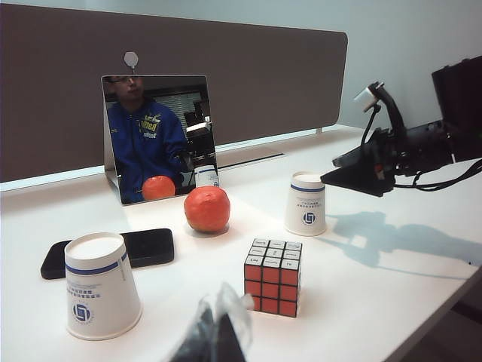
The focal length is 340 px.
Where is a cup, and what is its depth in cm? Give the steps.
Pixel: (104, 308)
Endpoints: (101, 233), (105, 338)
Span in pixels = √((105 - 101)² + (338 - 233)²) = 105 px
Real span ≈ 10.1 cm
Depth = focal length × real span / span in pixels = 340 × 10.1 / 105 = 32.7 cm
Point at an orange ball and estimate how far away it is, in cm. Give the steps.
Pixel: (158, 186)
Endpoints: (141, 190), (174, 184)
Span in pixels = √((174 - 141)² + (190 - 184)²) = 34 px
Real span ≈ 6.2 cm
Depth = focal length × real span / span in pixels = 340 × 6.2 / 34 = 62.0 cm
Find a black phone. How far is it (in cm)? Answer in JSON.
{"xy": [149, 246], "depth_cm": 47.3}
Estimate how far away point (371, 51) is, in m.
1.239
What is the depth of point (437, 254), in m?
0.487
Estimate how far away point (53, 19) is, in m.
0.643
